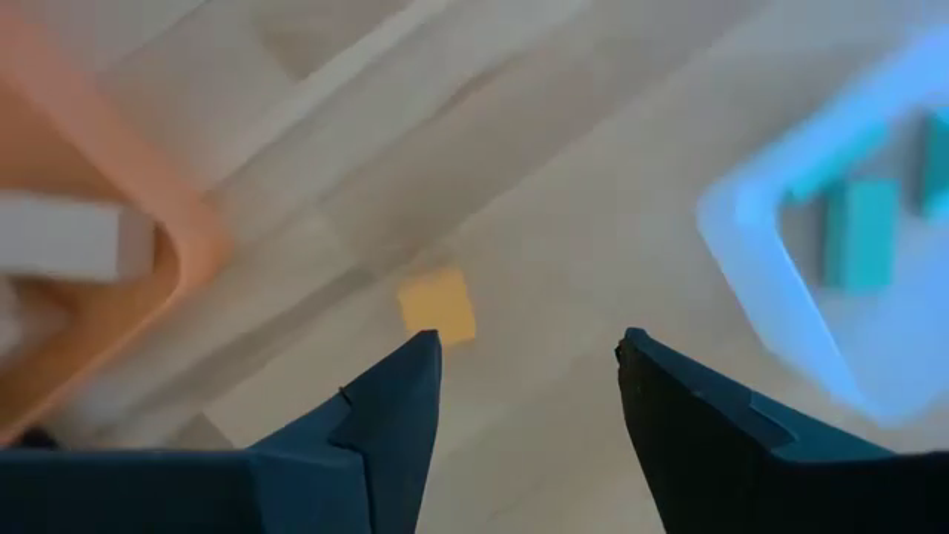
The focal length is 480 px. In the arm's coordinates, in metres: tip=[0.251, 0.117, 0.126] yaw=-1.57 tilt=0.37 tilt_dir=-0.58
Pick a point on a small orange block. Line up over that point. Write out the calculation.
Small orange block: pixel (438, 306)
Where the gripper would land: (451, 304)
Error right in the image ≈ -0.006 m
Error up in the image ≈ -0.001 m
Image right, in the arm's axes = (cos(yaw), sin(yaw)) = (cos(-1.57), sin(-1.57)) = (0.001, -1.000)
Image up, in the arm's axes = (-sin(yaw), cos(yaw)) = (1.000, 0.001)
Move = error right × image right + error up × image up = -0.006 × (0.001, -1.000) + (-0.001) × (1.000, 0.001) = (-0.001, 0.006) m
Goal = tip + move = (0.251, 0.117) + (-0.001, 0.006) = (0.250, 0.123) m
Length of the move = √((-0.001)² + 0.006²) = 0.006 m
Lined up to begin with (within 0.02 m)? 0.006 < 0.02, so yes
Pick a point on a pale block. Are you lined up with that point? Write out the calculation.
Pale block: pixel (60, 239)
Where the gripper would land: (451, 304)
Error right in the image ≈ -0.153 m
Error up in the image ≈ 0.029 m
Image right, in the arm's axes = (cos(yaw), sin(yaw)) = (cos(-1.57), sin(-1.57)) = (0.001, -1.000)
Image up, in the arm's axes = (-sin(yaw), cos(yaw)) = (1.000, 0.001)
Move = error right × image right + error up × image up = -0.153 × (0.001, -1.000) + 0.029 × (1.000, 0.001) = (0.029, 0.153) m
Goal = tip + move = (0.251, 0.117) + (0.029, 0.153) = (0.280, 0.270) m
Length of the move = √(0.029² + 0.153²) = 0.156 m
Lined up (within 0.02 m)? 0.156 ≥ 0.02, so no
